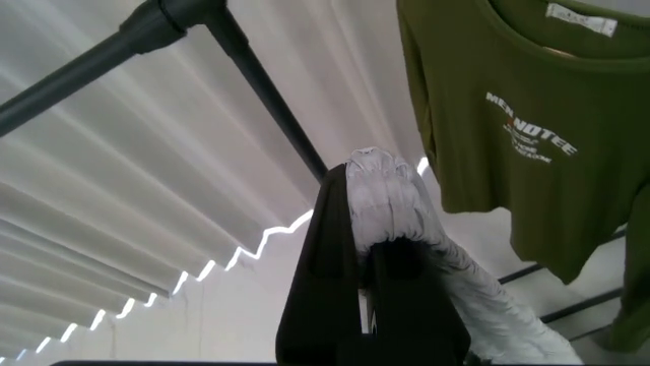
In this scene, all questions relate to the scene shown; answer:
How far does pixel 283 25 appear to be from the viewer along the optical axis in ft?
3.013

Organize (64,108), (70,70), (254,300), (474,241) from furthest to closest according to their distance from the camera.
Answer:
(254,300)
(474,241)
(64,108)
(70,70)

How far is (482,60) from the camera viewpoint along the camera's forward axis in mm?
407

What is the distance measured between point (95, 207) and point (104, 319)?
0.863 m

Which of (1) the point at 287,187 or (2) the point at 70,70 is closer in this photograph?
(2) the point at 70,70

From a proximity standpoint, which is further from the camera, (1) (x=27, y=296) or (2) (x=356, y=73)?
(1) (x=27, y=296)

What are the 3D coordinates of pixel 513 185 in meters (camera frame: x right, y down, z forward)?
(0.324, 0.002, 0.563)

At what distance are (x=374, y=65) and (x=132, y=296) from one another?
155.5 centimetres

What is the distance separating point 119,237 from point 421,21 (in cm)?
138.5

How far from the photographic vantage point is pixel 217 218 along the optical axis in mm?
1402

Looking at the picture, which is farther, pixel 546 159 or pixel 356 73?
pixel 356 73

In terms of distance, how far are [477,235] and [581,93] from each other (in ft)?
3.060

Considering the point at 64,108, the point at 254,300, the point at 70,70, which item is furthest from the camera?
the point at 254,300

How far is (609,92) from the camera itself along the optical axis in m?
0.337

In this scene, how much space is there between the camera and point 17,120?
0.883 feet

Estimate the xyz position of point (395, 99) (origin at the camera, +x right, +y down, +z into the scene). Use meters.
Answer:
(0.261, -0.308, 1.194)

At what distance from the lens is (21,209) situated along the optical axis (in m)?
1.135

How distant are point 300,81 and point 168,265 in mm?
1082

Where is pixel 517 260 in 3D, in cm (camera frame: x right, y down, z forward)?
(64.7, 25.3, 109.8)

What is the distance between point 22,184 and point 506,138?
4.494 feet

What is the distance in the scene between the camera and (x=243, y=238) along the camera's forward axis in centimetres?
152.3

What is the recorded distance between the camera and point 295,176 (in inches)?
52.91

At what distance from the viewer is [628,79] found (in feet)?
1.047
